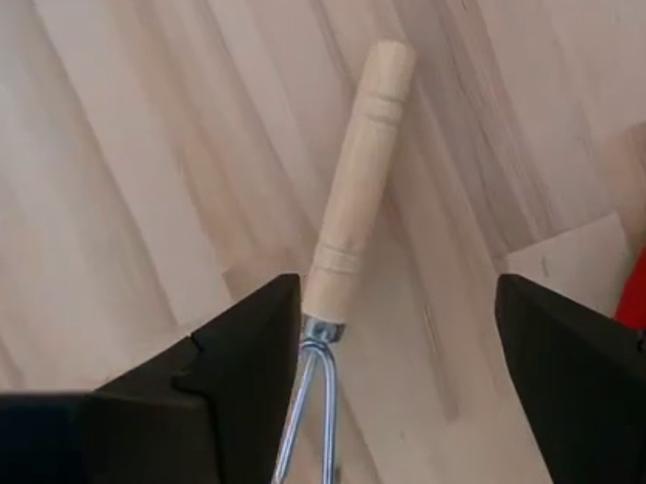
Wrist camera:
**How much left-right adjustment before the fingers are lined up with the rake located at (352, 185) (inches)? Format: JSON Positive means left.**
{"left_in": 0.5}

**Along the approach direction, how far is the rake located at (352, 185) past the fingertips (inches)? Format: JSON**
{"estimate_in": 2.2}

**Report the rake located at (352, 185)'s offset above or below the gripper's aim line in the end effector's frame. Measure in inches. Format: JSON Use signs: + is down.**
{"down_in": -0.4}

